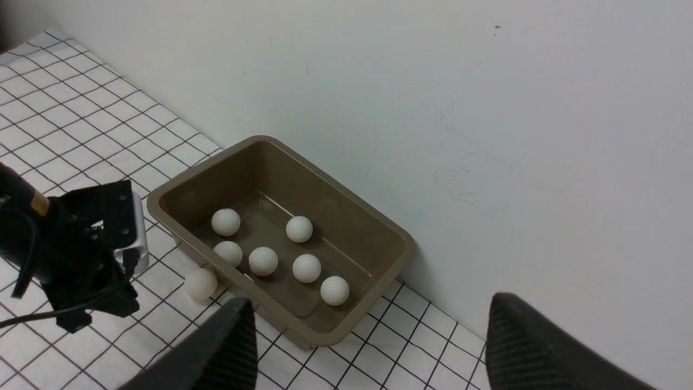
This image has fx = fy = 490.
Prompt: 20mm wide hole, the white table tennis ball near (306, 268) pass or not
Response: no

